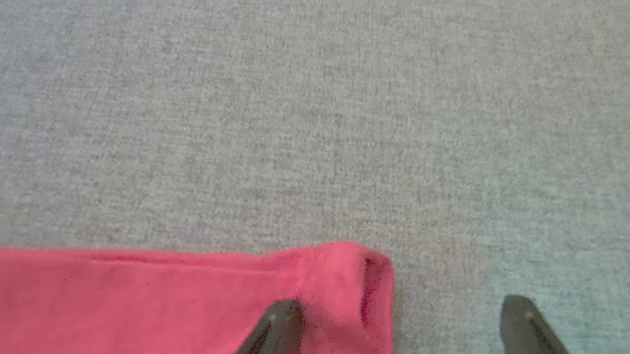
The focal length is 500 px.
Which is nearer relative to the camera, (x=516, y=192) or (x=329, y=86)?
(x=516, y=192)

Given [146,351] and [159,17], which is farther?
[159,17]

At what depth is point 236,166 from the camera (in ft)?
0.424

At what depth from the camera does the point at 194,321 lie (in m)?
0.104

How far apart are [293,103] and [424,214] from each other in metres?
0.048

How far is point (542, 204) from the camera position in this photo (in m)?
0.119

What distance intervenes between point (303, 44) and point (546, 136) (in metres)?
0.074

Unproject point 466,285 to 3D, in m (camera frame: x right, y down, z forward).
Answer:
(0.035, 0.024, 0.108)

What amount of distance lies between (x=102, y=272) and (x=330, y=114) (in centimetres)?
6.8

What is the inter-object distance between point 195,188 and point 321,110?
3.9cm

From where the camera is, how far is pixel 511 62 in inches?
5.90

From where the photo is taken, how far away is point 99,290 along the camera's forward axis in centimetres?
10.8

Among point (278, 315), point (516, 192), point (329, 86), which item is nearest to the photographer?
point (278, 315)

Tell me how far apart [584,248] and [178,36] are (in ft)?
0.414

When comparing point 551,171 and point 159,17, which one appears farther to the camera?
point 159,17

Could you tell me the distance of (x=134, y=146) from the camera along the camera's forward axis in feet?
0.439

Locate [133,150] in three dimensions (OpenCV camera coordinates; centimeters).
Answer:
(-4.4, -0.6, 13.3)

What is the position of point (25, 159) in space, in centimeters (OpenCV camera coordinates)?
(-6.9, -0.3, 13.3)

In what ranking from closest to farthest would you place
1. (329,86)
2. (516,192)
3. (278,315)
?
(278,315) < (516,192) < (329,86)

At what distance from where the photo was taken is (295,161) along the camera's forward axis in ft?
0.425

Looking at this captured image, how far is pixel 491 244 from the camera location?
0.114 metres

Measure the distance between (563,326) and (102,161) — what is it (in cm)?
11.6

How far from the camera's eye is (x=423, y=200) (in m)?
0.122
